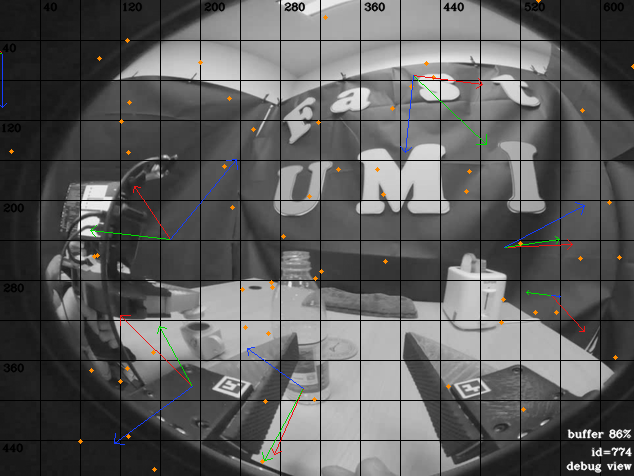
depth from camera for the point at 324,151 1031 millimeters
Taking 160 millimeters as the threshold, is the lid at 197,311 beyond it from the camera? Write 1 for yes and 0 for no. 1
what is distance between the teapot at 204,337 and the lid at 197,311 52 millimeters
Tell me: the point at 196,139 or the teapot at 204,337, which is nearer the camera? The teapot at 204,337
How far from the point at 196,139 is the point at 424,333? 1671 millimeters
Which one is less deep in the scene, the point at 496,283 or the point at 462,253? The point at 496,283
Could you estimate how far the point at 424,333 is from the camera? 408 millimeters
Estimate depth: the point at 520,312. 413 millimeters
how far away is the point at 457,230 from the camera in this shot 630 millimeters
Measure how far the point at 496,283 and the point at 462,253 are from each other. 281 millimeters
